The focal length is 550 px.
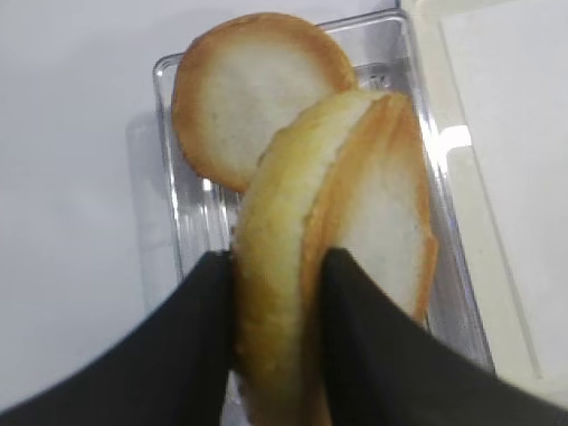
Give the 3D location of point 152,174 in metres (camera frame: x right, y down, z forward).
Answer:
(-0.079, -0.023, 0.328)

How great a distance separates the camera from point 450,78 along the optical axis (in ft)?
1.029

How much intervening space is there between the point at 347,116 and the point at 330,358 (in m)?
0.050

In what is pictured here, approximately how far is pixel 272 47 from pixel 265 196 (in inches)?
6.66

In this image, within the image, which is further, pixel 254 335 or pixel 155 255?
pixel 155 255

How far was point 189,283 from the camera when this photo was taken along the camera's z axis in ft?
0.330

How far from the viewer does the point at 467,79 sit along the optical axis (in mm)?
313

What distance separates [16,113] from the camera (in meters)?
0.344

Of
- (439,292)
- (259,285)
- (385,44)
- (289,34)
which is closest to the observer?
(259,285)

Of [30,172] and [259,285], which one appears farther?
[30,172]

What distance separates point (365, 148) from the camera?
12.1cm

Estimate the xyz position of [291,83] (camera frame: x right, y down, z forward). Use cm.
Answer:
(0.4, -6.5, 27.0)

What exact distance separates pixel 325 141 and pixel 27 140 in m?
0.286

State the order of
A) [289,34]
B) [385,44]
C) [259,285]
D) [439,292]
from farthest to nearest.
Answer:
[385,44]
[439,292]
[289,34]
[259,285]

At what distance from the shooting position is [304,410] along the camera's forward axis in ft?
0.368

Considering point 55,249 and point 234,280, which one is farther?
point 55,249

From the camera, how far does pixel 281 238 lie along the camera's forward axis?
10.6 centimetres

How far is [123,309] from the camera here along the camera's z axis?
320mm

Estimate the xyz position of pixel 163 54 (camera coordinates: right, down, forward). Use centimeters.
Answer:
(-7.5, -9.9, 33.8)

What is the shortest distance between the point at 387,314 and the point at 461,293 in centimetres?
19.1

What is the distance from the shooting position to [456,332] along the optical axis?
28.6 centimetres

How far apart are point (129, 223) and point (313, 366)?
0.237 metres

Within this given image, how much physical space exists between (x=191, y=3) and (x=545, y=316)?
272 mm
